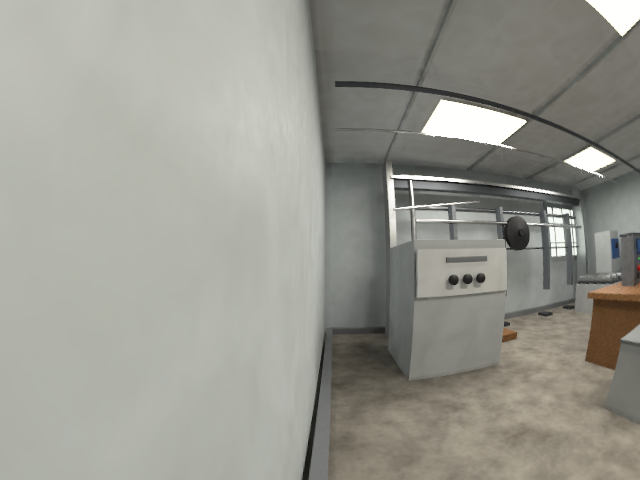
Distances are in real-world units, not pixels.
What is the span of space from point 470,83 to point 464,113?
609 mm

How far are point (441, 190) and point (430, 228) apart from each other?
2.677ft

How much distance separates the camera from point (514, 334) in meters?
2.799

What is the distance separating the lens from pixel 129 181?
14.5 cm

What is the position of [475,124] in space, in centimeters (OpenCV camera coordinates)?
(236.2, -175.5, 285.2)

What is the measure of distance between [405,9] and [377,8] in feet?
0.812

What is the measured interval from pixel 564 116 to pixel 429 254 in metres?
3.351

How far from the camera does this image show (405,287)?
8.661 feet

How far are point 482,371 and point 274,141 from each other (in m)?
3.063

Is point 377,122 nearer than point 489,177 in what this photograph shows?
Yes

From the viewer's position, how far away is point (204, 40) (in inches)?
8.18

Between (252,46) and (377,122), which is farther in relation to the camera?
(377,122)

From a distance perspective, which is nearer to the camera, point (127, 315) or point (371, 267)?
point (127, 315)

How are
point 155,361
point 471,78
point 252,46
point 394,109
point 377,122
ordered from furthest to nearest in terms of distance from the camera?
point 377,122 > point 394,109 > point 471,78 > point 252,46 > point 155,361

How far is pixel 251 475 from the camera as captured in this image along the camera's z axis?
1.021 feet

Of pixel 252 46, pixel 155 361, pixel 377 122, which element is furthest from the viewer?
pixel 377 122

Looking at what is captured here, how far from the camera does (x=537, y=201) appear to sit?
4.458 metres

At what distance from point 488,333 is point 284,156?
9.470 feet

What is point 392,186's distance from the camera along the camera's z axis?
13.572 ft

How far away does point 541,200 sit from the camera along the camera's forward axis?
4.045 metres

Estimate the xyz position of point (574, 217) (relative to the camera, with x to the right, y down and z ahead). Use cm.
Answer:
(687.7, -60.8, 390.1)

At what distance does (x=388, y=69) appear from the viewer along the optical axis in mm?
2146

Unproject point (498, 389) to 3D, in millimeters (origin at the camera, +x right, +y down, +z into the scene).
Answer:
(1758, 1472, 1596)
